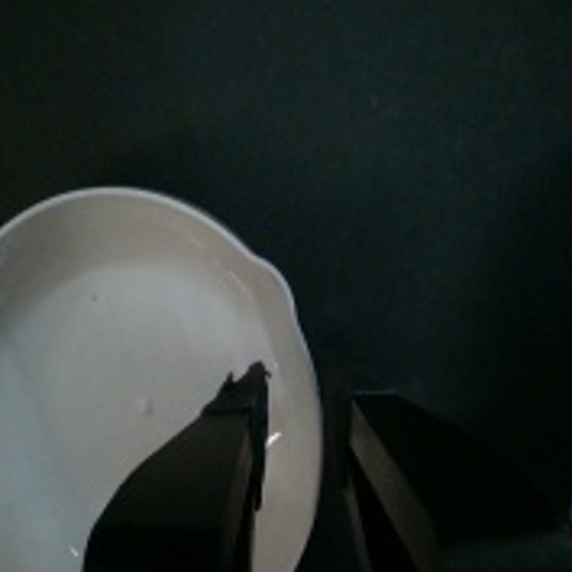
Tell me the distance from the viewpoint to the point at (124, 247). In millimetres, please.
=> Depth: 154 mm.
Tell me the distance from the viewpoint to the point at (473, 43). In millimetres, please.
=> Depth: 163 mm.
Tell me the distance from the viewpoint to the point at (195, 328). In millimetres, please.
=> Depth: 160 mm.
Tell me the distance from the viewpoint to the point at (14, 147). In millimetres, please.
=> Depth: 162 mm.
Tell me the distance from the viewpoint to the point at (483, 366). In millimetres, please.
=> Depth: 171 mm.
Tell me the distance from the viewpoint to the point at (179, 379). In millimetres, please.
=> Depth: 162 mm.
